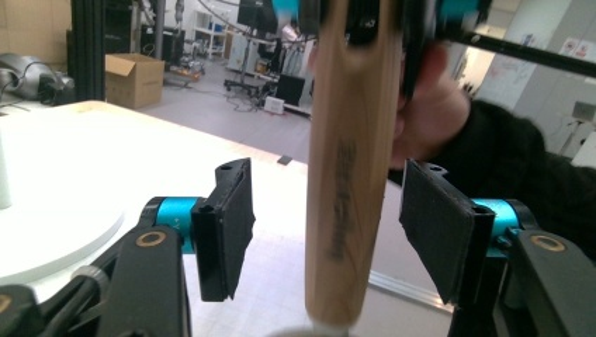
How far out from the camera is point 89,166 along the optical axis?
40.3cm

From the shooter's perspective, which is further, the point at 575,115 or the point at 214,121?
the point at 575,115

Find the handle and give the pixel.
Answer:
[347,183]

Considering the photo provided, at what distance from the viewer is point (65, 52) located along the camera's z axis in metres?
2.688

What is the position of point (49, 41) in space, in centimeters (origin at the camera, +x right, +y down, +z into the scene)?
(-207.0, -106.0, 252.3)

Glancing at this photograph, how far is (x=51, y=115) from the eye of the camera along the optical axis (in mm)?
515

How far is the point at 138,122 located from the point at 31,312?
0.603m

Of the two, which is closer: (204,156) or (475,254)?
(475,254)

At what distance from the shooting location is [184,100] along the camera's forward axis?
9.551 ft

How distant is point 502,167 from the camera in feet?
0.733

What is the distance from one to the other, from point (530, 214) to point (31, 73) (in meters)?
2.683

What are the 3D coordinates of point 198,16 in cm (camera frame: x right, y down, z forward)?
(-127.6, -195.9, 389.7)

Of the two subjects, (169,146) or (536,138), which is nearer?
(536,138)

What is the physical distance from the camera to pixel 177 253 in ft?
0.206

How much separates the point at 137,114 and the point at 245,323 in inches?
20.63

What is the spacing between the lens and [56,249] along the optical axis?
0.258 m

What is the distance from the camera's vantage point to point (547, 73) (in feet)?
10.050

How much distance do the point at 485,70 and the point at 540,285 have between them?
397.4 centimetres
